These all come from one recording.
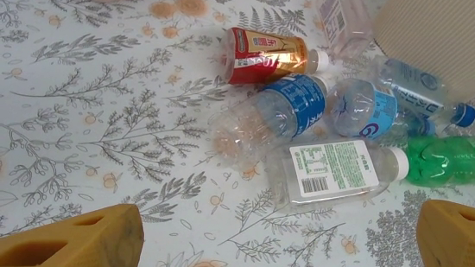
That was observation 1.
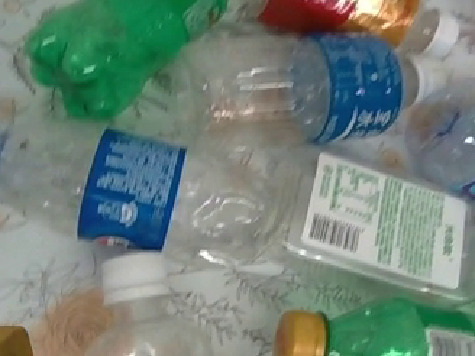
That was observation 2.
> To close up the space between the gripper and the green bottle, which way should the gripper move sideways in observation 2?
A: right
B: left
B
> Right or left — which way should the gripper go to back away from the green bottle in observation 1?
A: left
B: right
A
